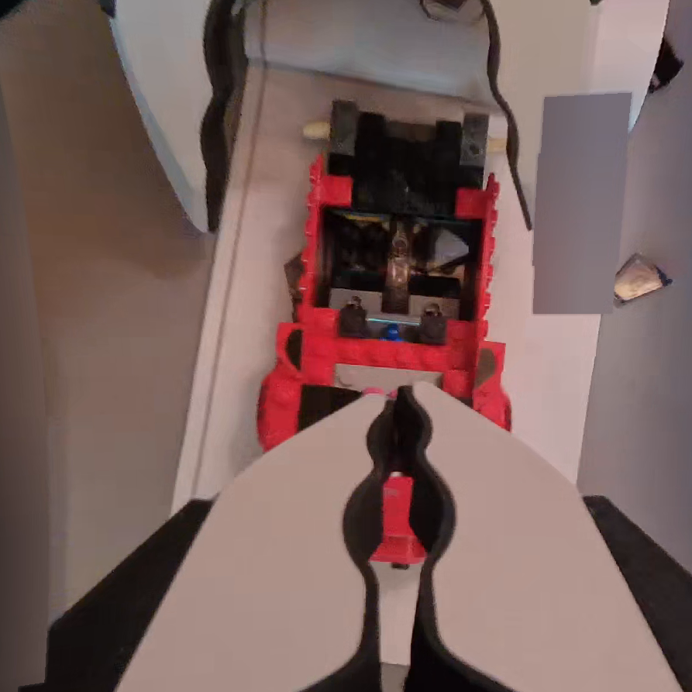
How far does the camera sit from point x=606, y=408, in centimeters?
Approx. 19.8 centimeters
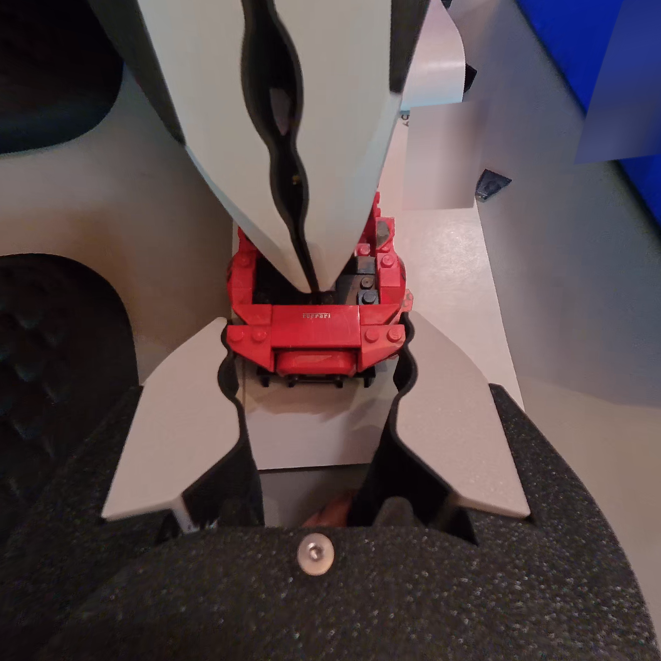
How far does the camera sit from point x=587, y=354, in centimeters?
Approx. 14.9 centimeters
